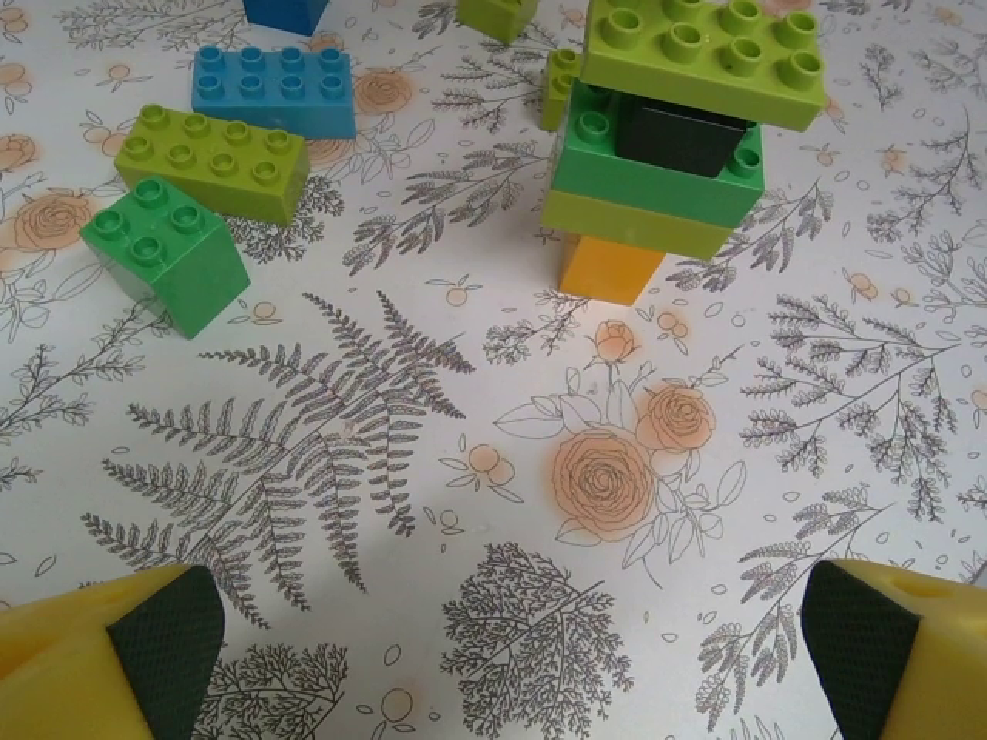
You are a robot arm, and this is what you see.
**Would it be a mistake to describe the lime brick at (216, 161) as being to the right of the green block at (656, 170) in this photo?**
yes

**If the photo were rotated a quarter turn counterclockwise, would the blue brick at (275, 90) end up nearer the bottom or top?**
bottom

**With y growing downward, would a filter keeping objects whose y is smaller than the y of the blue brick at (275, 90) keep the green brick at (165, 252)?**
no

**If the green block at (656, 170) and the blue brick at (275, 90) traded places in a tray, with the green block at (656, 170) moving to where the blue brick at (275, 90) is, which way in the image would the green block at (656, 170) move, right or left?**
left

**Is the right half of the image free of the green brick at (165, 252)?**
yes

